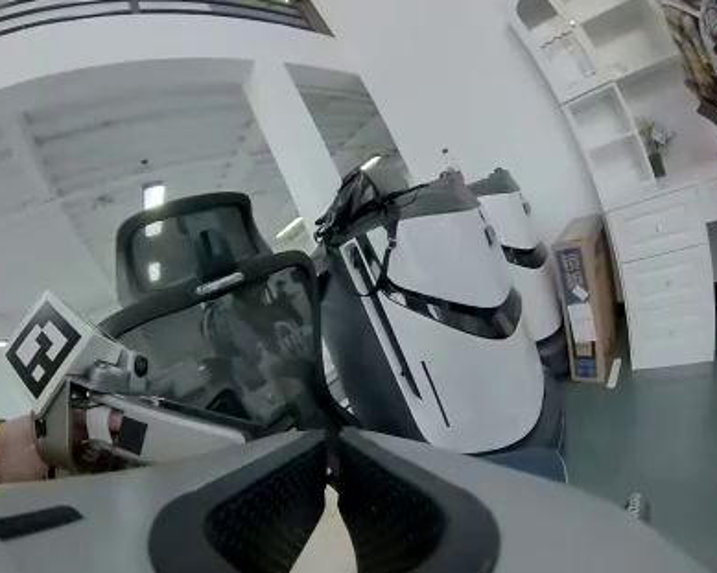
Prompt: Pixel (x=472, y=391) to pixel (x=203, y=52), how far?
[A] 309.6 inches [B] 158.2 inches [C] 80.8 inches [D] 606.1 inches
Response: [C]

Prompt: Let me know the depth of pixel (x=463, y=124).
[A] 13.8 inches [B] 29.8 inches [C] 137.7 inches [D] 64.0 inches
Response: [D]

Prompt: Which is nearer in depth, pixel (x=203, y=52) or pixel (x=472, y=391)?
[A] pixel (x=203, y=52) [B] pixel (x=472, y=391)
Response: [B]

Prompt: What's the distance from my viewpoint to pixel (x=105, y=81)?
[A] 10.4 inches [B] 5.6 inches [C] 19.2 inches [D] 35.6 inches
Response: [D]

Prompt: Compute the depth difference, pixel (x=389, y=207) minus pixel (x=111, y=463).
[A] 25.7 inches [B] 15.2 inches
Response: [A]

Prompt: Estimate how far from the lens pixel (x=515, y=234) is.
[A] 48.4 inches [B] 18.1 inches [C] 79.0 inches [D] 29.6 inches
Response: [A]

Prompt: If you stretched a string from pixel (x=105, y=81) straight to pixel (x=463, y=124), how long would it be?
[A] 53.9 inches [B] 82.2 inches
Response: [B]

